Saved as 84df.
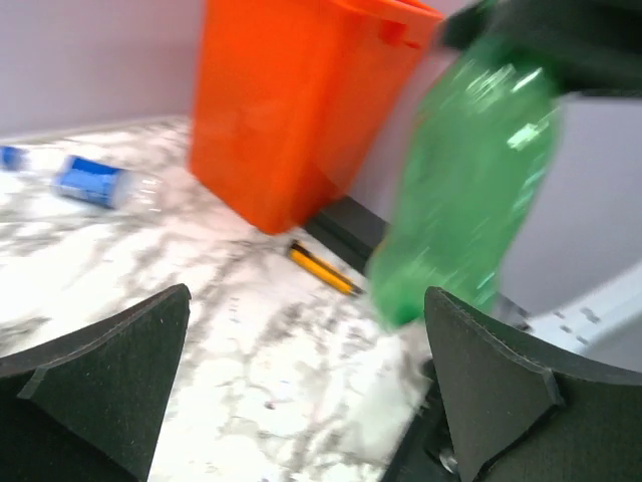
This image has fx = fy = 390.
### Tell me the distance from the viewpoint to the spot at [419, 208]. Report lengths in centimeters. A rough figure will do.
17cm

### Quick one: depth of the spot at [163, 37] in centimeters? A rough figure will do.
73cm

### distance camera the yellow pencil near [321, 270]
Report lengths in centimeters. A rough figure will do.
62cm

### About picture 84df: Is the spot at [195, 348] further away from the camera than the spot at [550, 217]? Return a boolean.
false

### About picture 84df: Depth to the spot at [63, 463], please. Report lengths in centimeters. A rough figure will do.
8cm

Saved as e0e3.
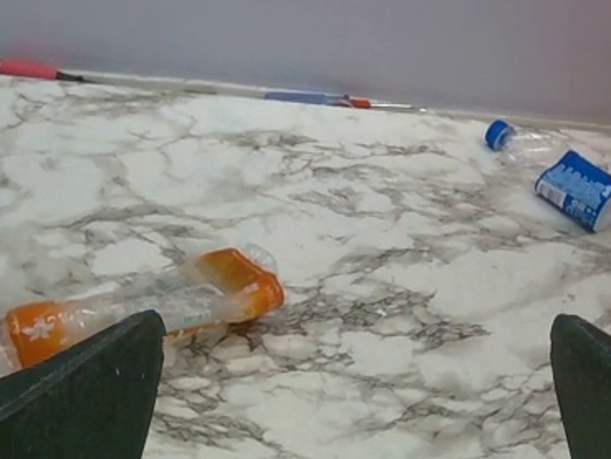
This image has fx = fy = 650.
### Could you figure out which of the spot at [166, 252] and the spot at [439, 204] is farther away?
the spot at [439, 204]

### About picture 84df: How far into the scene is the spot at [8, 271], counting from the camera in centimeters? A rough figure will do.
44cm

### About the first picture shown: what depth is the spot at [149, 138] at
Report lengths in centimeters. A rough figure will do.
75cm

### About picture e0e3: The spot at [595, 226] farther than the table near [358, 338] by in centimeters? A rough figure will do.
13cm

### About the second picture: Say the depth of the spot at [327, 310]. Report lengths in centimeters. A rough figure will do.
51cm

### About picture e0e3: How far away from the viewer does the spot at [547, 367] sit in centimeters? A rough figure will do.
50cm

